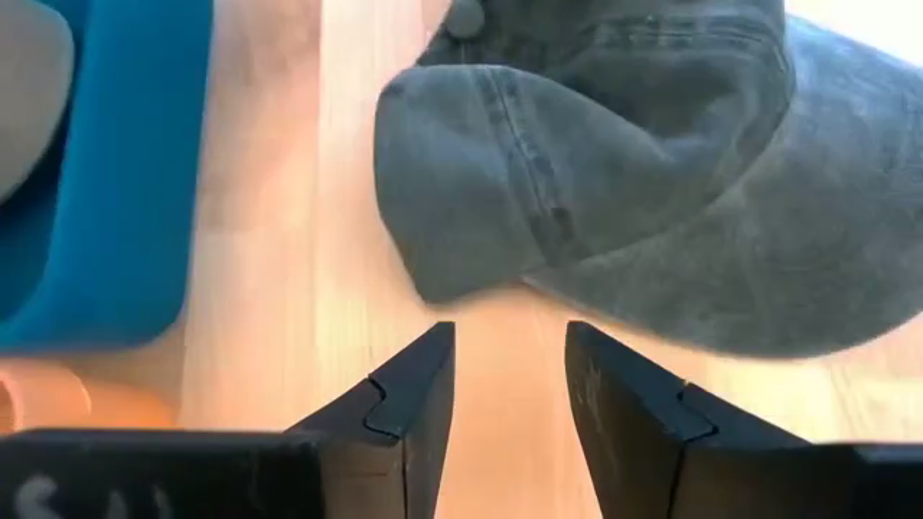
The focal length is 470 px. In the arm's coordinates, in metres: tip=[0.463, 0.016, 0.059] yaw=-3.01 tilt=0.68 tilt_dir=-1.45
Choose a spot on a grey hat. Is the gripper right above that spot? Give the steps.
Grey hat: at (649, 153)
Spot straight below the gripper: (495, 371)
Error right in the image ≈ 0.051 m
Error up in the image ≈ 0.068 m
Image right, in the arm's axes = (cos(yaw), sin(yaw)) = (cos(-3.01), sin(-3.01)) = (-0.991, -0.131)
Image up, in the arm's axes = (-sin(yaw), cos(yaw)) = (0.131, -0.991)
Move = error right × image right + error up × image up = 0.051 × (-0.991, -0.131) + 0.068 × (0.131, -0.991) = (-0.042, -0.074) m
Target = tip + move = (0.463, 0.016) + (-0.042, -0.074) = (0.421, -0.058) m
Length of the move = √((-0.042)² + (-0.074)²) = 0.085 m
Lined up (within 0.02 m)? 0.085 ≥ 0.02, so no
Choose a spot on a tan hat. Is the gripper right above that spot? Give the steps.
Tan hat: at (36, 42)
Spot straight below the gripper: (495, 371)
Error right in the image ≈ -0.170 m
Error up in the image ≈ 0.118 m
Image right, in the arm's axes = (cos(yaw), sin(yaw)) = (cos(-3.01), sin(-3.01)) = (-0.991, -0.131)
Image up, in the arm's axes = (-sin(yaw), cos(yaw)) = (0.131, -0.991)
Move = error right × image right + error up × image up = -0.170 × (-0.991, -0.131) + 0.118 × (0.131, -0.991) = (0.184, -0.095) m
Target = tip + move = (0.463, 0.016) + (0.184, -0.095) = (0.647, -0.079) m
Length of the move = √(0.184² + (-0.095)²) = 0.207 m
Lined up (within 0.02 m)? 0.207 ≥ 0.02, so no
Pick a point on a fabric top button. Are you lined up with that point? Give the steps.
Fabric top button: at (469, 26)
Spot straight below the gripper: (495, 371)
Error right in the image ≈ -0.008 m
Error up in the image ≈ 0.134 m
Image right, in the arm's axes = (cos(yaw), sin(yaw)) = (cos(-3.01), sin(-3.01)) = (-0.991, -0.131)
Image up, in the arm's axes = (-sin(yaw), cos(yaw)) = (0.131, -0.991)
Move = error right × image right + error up × image up = -0.008 × (-0.991, -0.131) + 0.134 × (0.131, -0.991) = (0.025, -0.132) m
Target = tip + move = (0.463, 0.016) + (0.025, -0.132) = (0.488, -0.116) m
Length of the move = √(0.025² + (-0.132)²) = 0.134 m
Lined up (within 0.02 m)? 0.134 ≥ 0.02, so no
